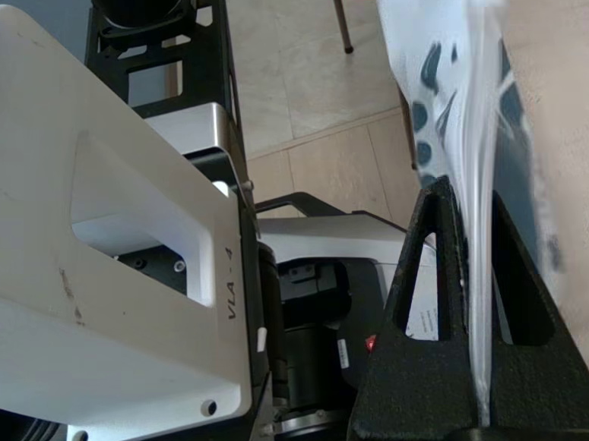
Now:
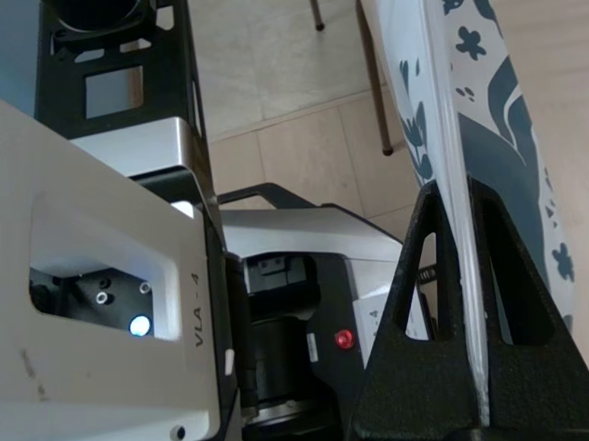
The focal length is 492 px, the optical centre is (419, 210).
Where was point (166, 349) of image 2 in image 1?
[199, 312]
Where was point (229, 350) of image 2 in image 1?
[261, 328]
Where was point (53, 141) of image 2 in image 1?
[98, 86]
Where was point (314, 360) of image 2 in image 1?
[344, 366]
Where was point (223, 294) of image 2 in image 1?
[255, 276]
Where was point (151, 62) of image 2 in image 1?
[190, 55]
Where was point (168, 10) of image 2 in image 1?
[207, 9]
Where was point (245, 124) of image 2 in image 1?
[276, 144]
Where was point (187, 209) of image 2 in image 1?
[222, 188]
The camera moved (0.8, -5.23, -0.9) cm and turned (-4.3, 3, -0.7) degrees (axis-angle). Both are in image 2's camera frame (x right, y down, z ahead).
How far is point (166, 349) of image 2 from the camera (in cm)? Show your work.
Same point in image 1: (199, 312)
Lens distortion: small
Corrected for the turn = (199, 312) rotated by (4.3, -3, 0.7) degrees = (169, 273)
Parallax in y = 273 - 349 = -76 px
Pixels from centre = 273 - 210 = 63 px
Depth = (focal length * move down - pixels from centre * move ahead) / parallax = (492 * (-5.23) - 63 * (-0.9)) / (-76) = (-2573.16 - (-56.7)) / (-76) = -2516.46 / (-76) = 33.1 cm
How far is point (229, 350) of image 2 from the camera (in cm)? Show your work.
Same point in image 1: (261, 328)
Lens distortion: small
Corrected for the turn = (261, 328) rotated by (4.3, -3, 0.7) degrees = (233, 289)
Parallax in y = 289 - 350 = -61 px
Pixels from centre = 289 - 210 = 79 px
Depth = (focal length * move down - pixels from centre * move ahead) / parallax = (492 * (-5.23) - 79 * (-0.9)) / (-61) = (-2573.16 - (-71.1)) / (-61) = -2502.06 / (-61) = 41.0 cm
